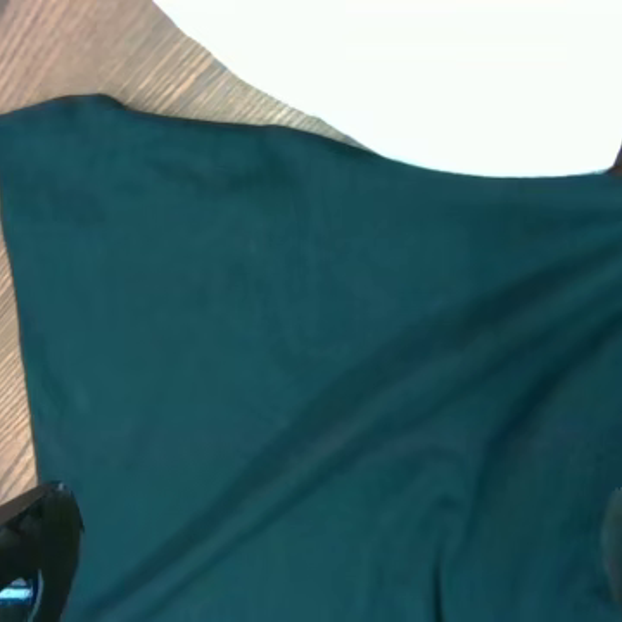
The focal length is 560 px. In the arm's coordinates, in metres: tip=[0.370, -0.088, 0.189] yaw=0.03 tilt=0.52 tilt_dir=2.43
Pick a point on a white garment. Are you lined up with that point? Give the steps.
White garment: at (477, 87)
Where the gripper would land: (500, 348)
Error right in the image ≈ -0.003 m
Error up in the image ≈ 0.107 m
Image right, in the arm's axes = (cos(yaw), sin(yaw)) = (cos(0.03), sin(0.03)) = (1.000, 0.030)
Image up, in the arm's axes = (-sin(yaw), cos(yaw)) = (-0.030, 1.000)
Move = error right × image right + error up × image up = -0.003 × (1.000, 0.030) + 0.107 × (-0.030, 1.000) = (-0.006, 0.107) m
New position = tip + move = (0.370, -0.088) + (-0.006, 0.107) = (0.364, 0.019) m
Distance to move = √((-0.006)² + 0.107²) = 0.107 m
Lined up (within 0.02 m)? 0.107 ≥ 0.02, so no
